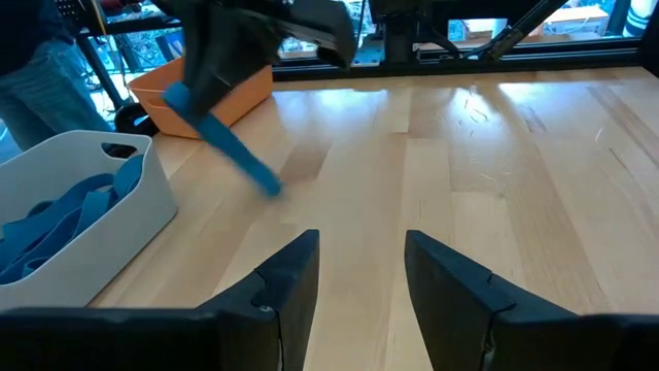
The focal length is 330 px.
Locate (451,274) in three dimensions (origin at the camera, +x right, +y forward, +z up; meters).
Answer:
(0.027, 0.075, -0.019)

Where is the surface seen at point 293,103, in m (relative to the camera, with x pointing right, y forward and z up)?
(-0.060, 0.525, 0.135)

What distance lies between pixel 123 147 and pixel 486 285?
0.390 m

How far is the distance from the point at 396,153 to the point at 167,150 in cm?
31.3

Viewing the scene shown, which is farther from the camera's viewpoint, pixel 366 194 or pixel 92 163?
pixel 92 163

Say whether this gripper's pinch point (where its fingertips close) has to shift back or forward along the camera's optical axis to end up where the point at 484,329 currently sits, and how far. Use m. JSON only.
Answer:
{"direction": "back", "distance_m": 0.048}

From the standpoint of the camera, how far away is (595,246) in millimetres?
250

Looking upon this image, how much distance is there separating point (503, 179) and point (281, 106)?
33.7 cm

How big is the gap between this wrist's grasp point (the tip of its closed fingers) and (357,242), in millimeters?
177

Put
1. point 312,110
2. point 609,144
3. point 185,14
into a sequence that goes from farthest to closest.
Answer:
point 312,110
point 609,144
point 185,14

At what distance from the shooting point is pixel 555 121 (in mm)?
392

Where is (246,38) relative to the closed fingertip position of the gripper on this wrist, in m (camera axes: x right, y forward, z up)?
(-0.070, 0.120, 0.123)

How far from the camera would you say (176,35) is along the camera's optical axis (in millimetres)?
3037

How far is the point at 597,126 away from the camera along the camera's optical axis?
0.373 metres

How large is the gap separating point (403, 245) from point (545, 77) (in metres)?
0.388

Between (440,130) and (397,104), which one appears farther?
(397,104)

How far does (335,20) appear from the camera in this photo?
0.204m

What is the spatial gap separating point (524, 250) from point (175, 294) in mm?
277

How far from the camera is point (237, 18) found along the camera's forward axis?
0.222 m

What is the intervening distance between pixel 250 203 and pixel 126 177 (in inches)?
4.50

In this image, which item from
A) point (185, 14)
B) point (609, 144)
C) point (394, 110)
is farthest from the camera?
point (394, 110)

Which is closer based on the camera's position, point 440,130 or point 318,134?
point 440,130

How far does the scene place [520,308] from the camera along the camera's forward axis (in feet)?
0.198

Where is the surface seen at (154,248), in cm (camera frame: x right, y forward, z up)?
(-16.6, 31.0, -5.6)

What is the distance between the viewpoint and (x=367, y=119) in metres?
0.455

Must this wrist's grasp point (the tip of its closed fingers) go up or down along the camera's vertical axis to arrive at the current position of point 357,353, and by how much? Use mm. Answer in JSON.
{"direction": "down", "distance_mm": 86}

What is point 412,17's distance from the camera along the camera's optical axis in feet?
1.681
